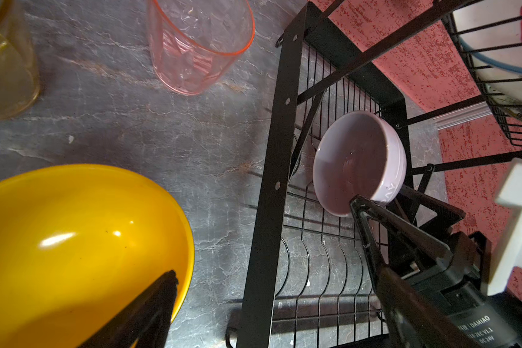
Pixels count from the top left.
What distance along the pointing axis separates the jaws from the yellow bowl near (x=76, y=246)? 4.7 cm
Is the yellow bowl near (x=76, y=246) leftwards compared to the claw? Yes
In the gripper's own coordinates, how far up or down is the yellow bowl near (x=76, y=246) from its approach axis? Down 2.7 cm
